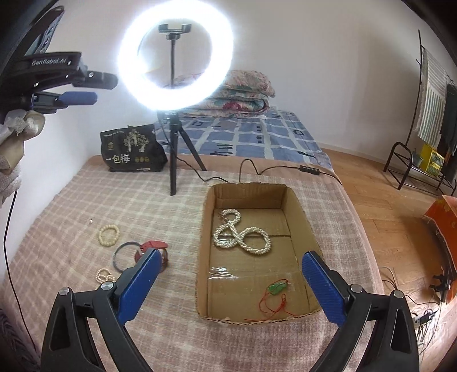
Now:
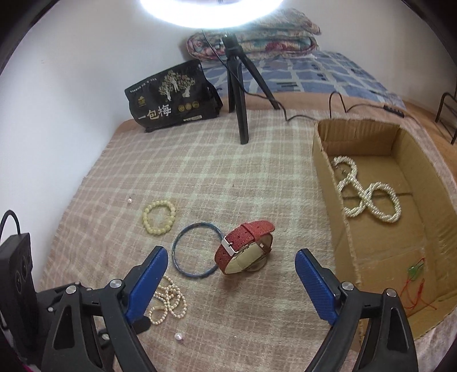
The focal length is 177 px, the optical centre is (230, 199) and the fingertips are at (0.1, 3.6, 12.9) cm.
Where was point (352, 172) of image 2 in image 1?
[234, 220]
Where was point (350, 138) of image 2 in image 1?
[240, 196]
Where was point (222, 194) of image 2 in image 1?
[148, 226]
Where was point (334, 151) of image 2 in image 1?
[228, 205]
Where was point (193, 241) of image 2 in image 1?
[127, 252]
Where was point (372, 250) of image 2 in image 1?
[235, 270]
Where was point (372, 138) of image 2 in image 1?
[260, 196]
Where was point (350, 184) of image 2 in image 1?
[229, 228]
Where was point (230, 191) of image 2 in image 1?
[154, 225]
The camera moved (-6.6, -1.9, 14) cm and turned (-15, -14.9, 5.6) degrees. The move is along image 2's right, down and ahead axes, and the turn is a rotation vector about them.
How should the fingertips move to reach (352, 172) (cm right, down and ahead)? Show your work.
Same point in image 1: (234, 220)
Lens distortion: too large to triangulate
Depth by eye ≈ 19.0 cm
Right of the camera ≈ 16.2 cm
Down from the camera ≈ -3.5 cm
Offset = (right, down, depth) − fingertips = (16.2, -3.5, 19.0) − (0.1, 3.6, 12.9) = (16.1, -7.1, 6.1) cm
Between the fingers? no
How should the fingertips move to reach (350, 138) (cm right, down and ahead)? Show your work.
Same point in image 1: (240, 196)
Lens distortion: too large to triangulate
Depth by eye ≈ 20.1 cm
Right of the camera ≈ 17.4 cm
Down from the camera ≈ -8.9 cm
Offset = (right, down, depth) − fingertips = (17.4, -8.9, 20.1) − (0.1, 3.6, 12.9) = (17.3, -12.5, 7.2) cm
Between the fingers? no
